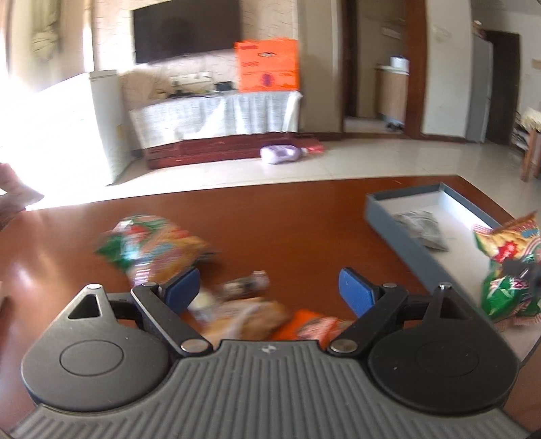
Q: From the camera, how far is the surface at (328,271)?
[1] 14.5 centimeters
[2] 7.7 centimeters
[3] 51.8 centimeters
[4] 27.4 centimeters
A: 4
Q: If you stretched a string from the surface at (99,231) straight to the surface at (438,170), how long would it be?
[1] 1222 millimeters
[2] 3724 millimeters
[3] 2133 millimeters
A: 3
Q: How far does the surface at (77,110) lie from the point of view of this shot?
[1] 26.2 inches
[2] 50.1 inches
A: 2
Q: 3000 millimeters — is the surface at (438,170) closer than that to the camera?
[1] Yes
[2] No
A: 1
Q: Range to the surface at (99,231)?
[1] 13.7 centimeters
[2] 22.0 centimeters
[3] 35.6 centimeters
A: 3
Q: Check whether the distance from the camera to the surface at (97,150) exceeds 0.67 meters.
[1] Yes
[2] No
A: 1
